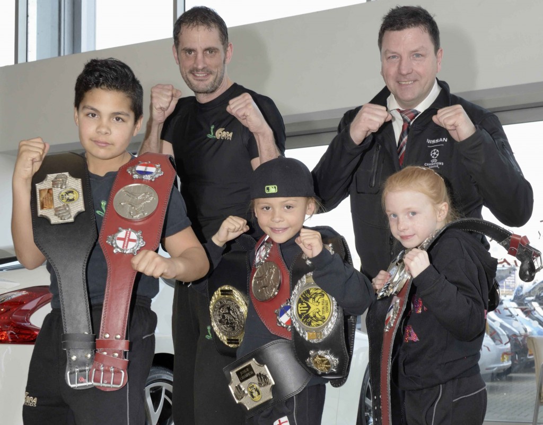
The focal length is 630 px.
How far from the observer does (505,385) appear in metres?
4.37

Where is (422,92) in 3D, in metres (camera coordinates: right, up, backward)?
(0.56, 0.45, -2.34)

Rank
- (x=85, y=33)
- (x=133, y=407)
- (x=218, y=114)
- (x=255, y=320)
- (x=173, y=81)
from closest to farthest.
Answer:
(x=133, y=407) < (x=255, y=320) < (x=218, y=114) < (x=173, y=81) < (x=85, y=33)

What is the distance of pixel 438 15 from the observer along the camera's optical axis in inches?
165

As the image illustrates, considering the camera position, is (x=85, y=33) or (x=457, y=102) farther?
(x=85, y=33)

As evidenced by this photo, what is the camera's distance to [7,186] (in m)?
6.14

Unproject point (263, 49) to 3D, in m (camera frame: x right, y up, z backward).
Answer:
(-0.06, 1.26, -4.89)

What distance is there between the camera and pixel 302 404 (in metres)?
2.02

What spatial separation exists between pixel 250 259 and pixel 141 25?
431 centimetres

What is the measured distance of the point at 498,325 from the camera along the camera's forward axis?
441cm

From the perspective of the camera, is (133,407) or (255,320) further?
(255,320)

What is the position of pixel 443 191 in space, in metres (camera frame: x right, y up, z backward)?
(0.55, 0.07, -2.03)

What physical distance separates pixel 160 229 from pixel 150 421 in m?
1.52

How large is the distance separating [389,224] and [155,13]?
4464 mm

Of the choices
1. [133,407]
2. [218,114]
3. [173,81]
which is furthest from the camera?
[173,81]

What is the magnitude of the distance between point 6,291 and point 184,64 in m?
1.19

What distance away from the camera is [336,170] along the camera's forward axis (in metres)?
2.38

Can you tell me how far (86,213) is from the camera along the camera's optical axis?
1.77 m

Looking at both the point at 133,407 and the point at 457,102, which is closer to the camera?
the point at 133,407

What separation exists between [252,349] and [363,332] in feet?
6.04

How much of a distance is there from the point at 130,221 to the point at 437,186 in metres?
0.98

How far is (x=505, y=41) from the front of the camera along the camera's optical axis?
13.1 feet

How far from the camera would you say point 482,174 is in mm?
2076
